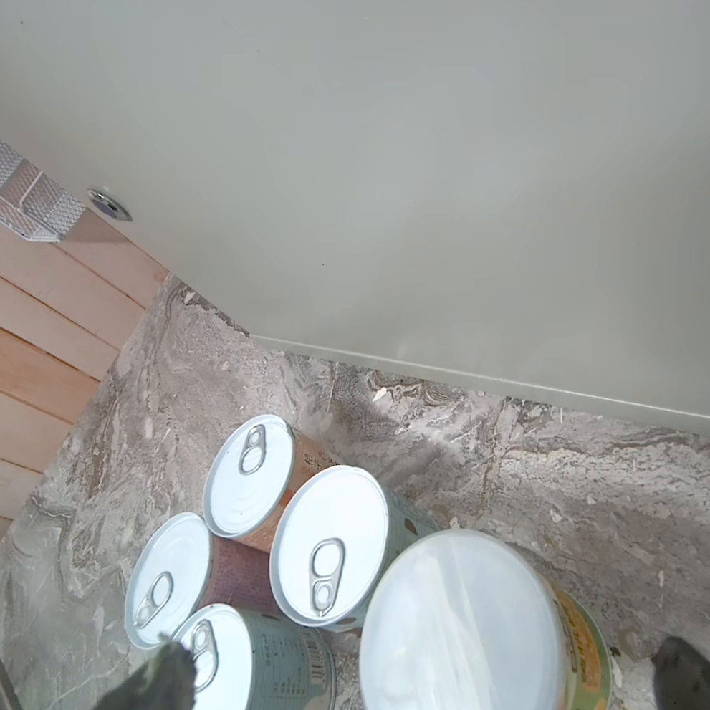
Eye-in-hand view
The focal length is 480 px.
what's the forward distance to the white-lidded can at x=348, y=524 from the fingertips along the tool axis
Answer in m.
0.13 meters.
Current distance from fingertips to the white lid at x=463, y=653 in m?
0.07 meters.
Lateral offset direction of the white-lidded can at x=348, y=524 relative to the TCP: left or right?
Left.
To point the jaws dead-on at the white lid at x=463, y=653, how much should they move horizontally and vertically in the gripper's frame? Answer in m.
0.02 meters right, 0.06 meters down.
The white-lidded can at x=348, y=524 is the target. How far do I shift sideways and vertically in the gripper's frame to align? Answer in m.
0.03 meters left, 0.08 meters down.
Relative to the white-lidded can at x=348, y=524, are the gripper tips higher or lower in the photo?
Lower.
